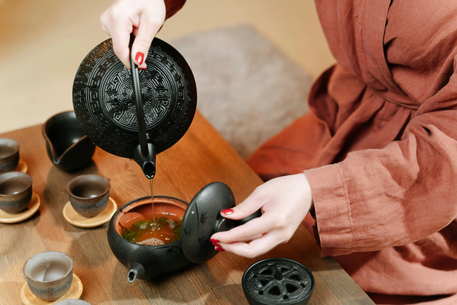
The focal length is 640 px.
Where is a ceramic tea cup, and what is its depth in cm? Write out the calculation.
Location: (88, 194)
Endpoints: (81, 174), (96, 215)
Size in the image = sqrt((96 - 81)^2 + (215 - 174)^2) = 44 px
Physical size: about 6.2 cm
Depth = focal length * physical size / size in the image = 640 * 6.2 / 44 = 90.2 cm
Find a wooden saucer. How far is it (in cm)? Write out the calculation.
Location: (89, 221)
Endpoints: (65, 218), (115, 212)
Size in the image = sqrt((115 - 65)^2 + (218 - 212)^2) = 50 px
Physical size: about 7.2 cm
Depth = focal length * physical size / size in the image = 640 * 7.2 / 50 = 92.2 cm
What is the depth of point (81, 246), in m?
0.875
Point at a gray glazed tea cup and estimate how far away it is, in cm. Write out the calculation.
Location: (49, 274)
Endpoints: (36, 296), (62, 252)
Size in the image = sqrt((62 - 36)^2 + (296 - 252)^2) = 51 px
Physical size: about 6.4 cm
Depth = focal length * physical size / size in the image = 640 * 6.4 / 51 = 80.3 cm
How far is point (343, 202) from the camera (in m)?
0.816
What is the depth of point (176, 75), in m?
0.839
